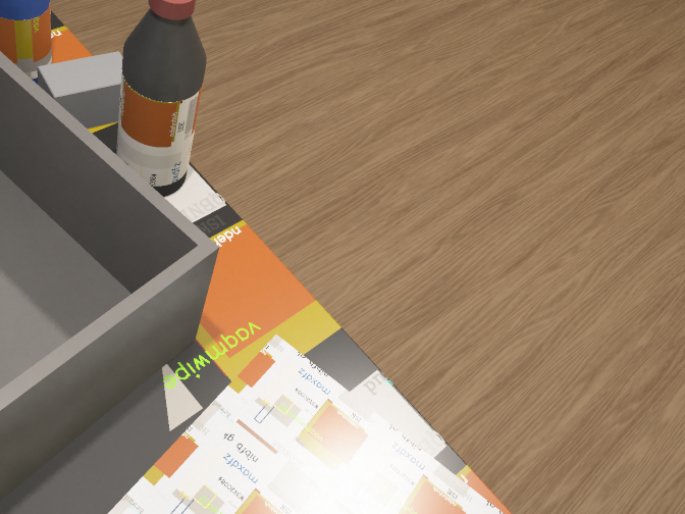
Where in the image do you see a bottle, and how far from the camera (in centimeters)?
(161, 94), 52.8 centimeters

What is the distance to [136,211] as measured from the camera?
1.597 ft

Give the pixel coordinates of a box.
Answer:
(86, 87)

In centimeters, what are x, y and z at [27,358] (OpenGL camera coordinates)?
(-21.3, -6.9, -51.1)

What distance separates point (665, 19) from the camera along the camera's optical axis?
2503mm

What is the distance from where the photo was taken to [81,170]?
50.4cm

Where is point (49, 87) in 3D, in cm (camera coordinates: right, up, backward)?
(-23.1, 13.4, -59.7)

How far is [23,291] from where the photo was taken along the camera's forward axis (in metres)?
0.538

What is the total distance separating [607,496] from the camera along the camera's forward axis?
143.8cm

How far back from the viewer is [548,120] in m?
2.033

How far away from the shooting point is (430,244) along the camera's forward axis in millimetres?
1670

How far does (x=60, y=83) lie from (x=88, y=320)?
19.9 centimetres

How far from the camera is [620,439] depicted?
151.9 centimetres
